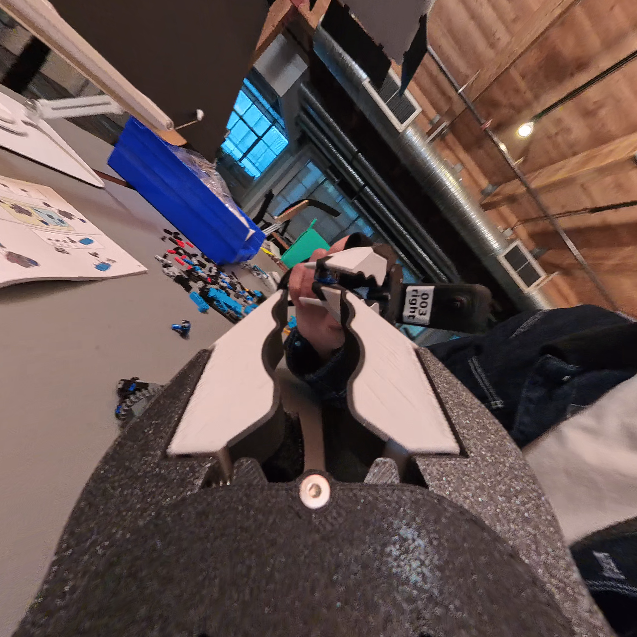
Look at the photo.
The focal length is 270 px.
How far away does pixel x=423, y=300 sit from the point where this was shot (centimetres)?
27.1 centimetres.
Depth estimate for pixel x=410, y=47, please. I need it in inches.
25.2 inches.
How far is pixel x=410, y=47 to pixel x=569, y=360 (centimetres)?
77.2 centimetres.
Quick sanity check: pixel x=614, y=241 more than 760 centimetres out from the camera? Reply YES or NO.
NO.
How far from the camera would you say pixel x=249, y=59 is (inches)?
19.1 inches.
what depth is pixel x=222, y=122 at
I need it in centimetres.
48.9 centimetres.
